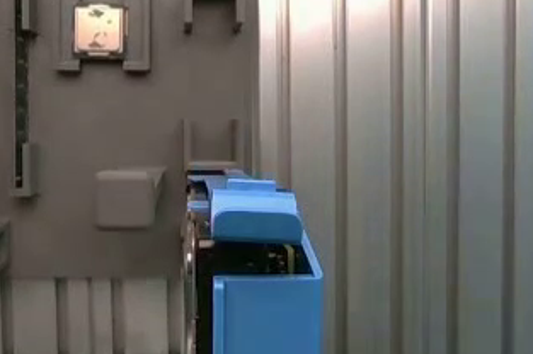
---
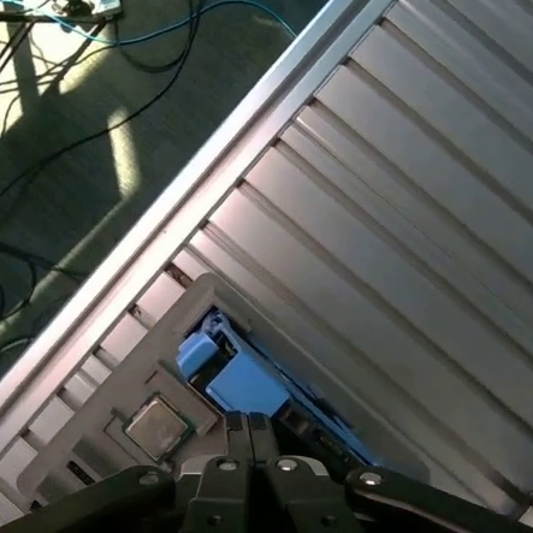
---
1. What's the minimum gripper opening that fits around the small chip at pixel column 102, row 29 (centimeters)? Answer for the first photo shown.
My estimate is 3.4cm.
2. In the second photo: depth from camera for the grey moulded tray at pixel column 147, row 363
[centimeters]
About 33.2cm from the camera.
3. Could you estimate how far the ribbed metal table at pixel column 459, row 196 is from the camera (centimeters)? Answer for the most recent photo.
Roughly 34.6cm.
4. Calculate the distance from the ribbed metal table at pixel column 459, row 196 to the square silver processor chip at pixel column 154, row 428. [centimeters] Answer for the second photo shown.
About 27.3cm apart.
